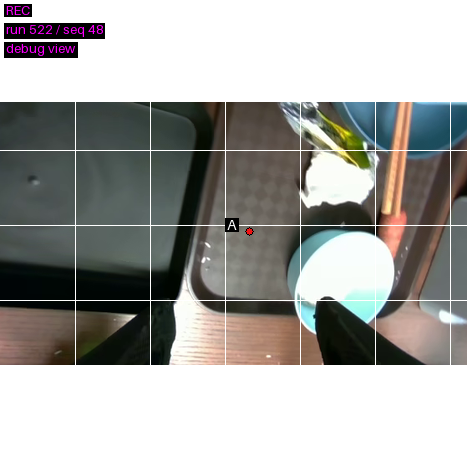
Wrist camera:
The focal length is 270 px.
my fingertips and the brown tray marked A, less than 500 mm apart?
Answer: yes
